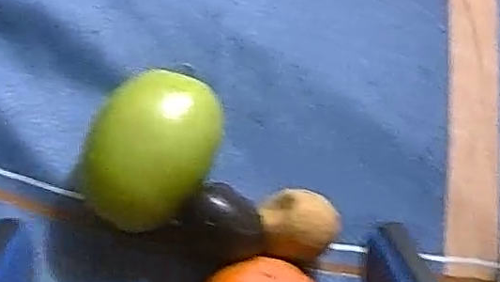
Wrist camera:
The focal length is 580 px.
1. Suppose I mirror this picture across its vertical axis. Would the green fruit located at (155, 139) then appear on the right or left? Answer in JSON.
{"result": "right"}
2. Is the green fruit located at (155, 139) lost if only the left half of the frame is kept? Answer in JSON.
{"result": "no"}
